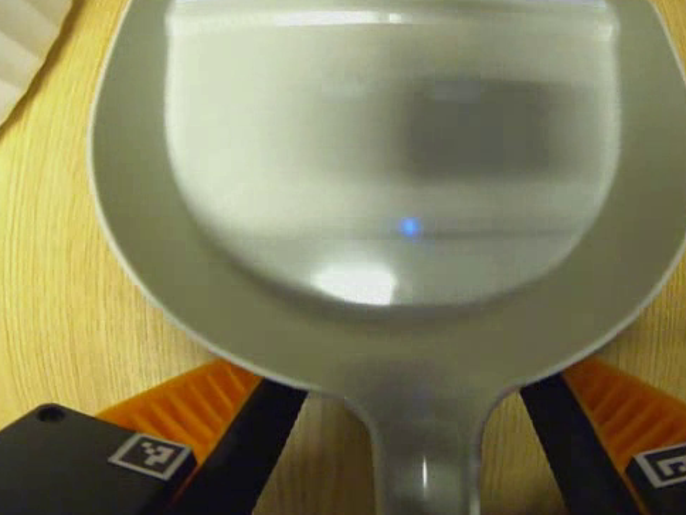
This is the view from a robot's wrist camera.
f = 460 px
1. I want to know how far the spot at pixel (67, 369) is from the camera.
1. 6.9 in 2. 12.3 in
1
2. In three-dimensional space, how far apart are the spot at pixel (233, 467) and the spot at pixel (67, 369)?
1. 1.3 in 2. 2.6 in 3. 4.9 in
3
3. Which sits in front relative to the camera, the spot at pixel (36, 100) or the spot at pixel (105, 159)?
1. the spot at pixel (36, 100) 2. the spot at pixel (105, 159)
2
4. Distance, the spot at pixel (325, 213) to the spot at pixel (546, 141)?
1. 5.0 in 2. 3.2 in 3. 2.0 in
2
5. Checking: how far is the spot at pixel (233, 467) from my camera right now?
1. 3.8 in 2. 1.8 in
1
6. How far does the spot at pixel (36, 100) sit from the spot at pixel (200, 372)?
1. 3.6 in 2. 6.1 in 3. 10.3 in
2
7. Checking: how far is the spot at pixel (200, 372) from my camera right now?
1. 5.3 in 2. 1.4 in 3. 2.7 in
1
8. distance from camera to the spot at pixel (546, 141)?
1. 13.3 in 2. 8.5 in 3. 5.5 in
3
